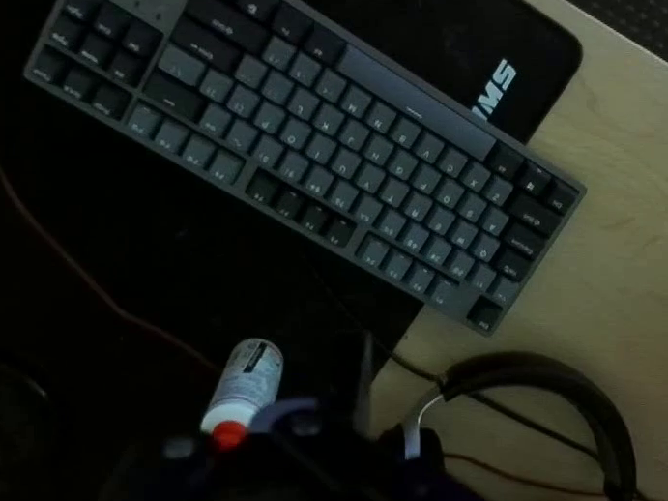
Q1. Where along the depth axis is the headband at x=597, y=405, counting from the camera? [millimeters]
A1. roughly 518 mm

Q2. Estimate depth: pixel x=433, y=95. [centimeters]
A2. roughly 48.0 cm

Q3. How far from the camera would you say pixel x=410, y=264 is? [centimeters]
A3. roughly 50.3 cm

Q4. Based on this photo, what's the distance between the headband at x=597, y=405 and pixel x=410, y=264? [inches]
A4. roughly 7.2 in

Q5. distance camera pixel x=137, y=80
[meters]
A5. roughly 0.477 m

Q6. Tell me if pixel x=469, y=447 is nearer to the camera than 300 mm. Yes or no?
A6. no

